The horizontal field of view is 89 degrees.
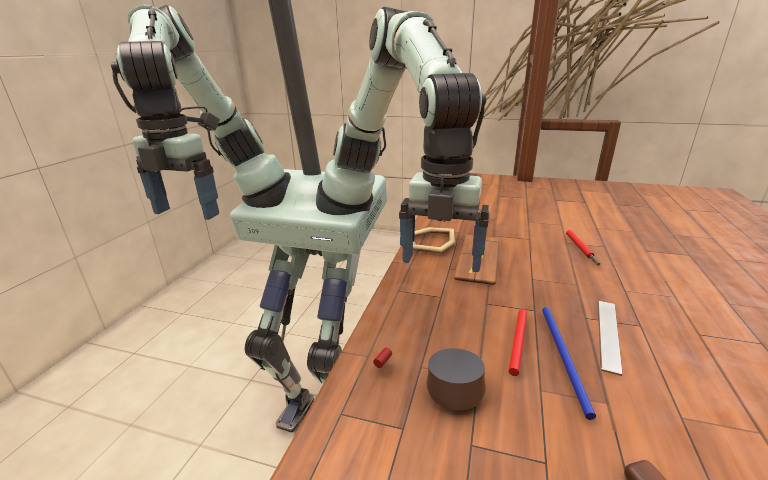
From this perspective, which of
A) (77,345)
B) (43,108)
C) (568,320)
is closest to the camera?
(568,320)

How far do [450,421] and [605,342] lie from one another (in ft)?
1.048

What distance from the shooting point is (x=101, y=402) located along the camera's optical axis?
1.514 meters

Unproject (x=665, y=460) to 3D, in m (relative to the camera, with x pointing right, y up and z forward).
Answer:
(0.344, -0.270, 0.483)

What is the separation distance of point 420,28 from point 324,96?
213.1 centimetres

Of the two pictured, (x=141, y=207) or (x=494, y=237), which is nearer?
(x=494, y=237)

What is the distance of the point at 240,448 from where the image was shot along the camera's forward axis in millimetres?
1326

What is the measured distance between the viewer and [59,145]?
162.7 cm

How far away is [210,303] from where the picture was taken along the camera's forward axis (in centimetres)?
209.0

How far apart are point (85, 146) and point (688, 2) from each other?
2.847 m

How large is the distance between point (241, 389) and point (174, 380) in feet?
0.971

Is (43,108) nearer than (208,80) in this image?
No

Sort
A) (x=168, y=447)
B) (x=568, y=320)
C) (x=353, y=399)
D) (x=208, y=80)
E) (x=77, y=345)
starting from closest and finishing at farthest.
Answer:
(x=353, y=399)
(x=568, y=320)
(x=208, y=80)
(x=168, y=447)
(x=77, y=345)

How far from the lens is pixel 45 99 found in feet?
5.117

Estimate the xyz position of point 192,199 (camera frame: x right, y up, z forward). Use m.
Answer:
(-1.149, 0.243, 2.369)

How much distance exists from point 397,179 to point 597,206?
1.588 meters

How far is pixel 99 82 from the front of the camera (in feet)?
5.767

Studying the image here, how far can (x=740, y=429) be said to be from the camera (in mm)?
519

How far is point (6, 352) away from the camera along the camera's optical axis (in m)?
1.523

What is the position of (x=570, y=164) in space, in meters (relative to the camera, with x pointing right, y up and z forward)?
(1.099, 0.445, 2.326)

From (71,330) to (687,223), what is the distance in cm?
237.3

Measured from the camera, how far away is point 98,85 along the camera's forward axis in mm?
1755

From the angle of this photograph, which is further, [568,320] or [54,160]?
[54,160]
